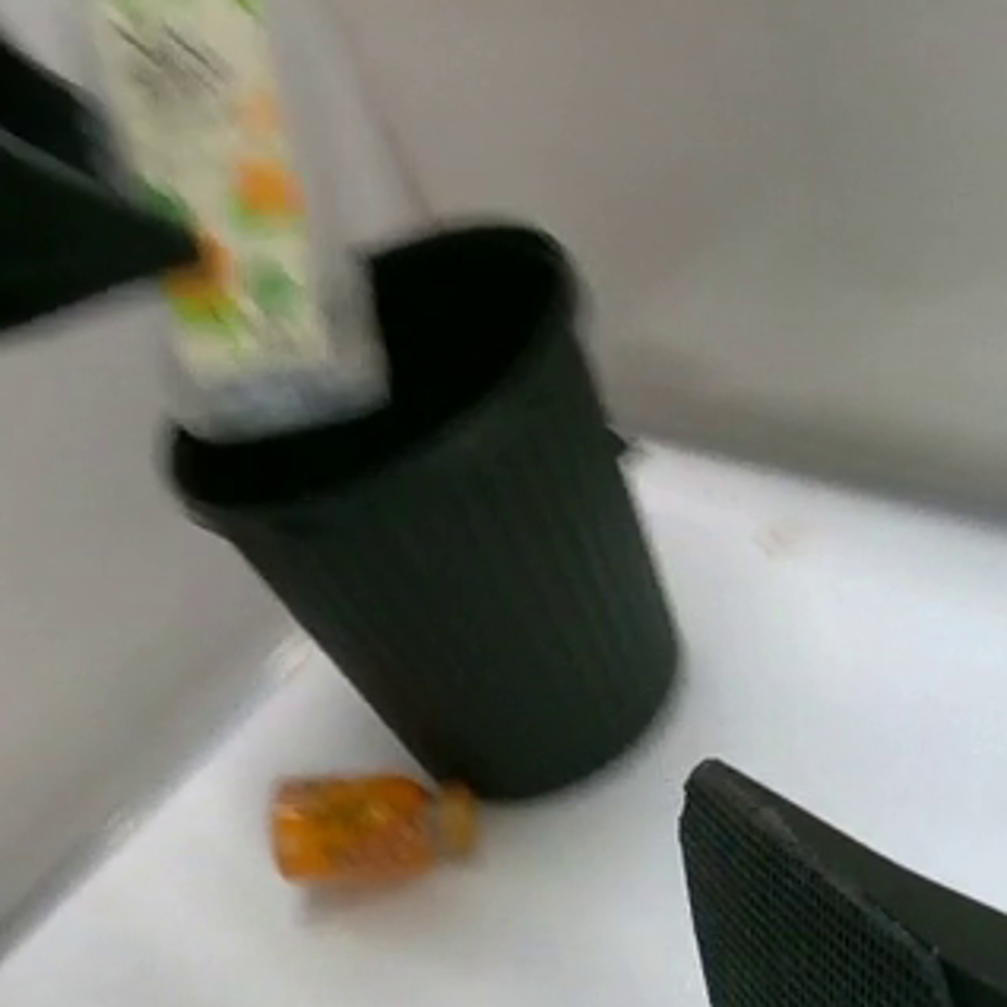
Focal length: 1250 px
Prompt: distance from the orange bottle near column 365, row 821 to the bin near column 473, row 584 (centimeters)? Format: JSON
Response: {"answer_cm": 17.1}

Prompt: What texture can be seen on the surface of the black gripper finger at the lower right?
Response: A fine mesh-like grid

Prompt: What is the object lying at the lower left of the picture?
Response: It is a small orange bottle lying on its side.

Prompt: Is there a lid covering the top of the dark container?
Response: No, the top of the dark container is open.

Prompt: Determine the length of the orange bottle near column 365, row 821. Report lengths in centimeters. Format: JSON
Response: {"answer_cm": 12.2}

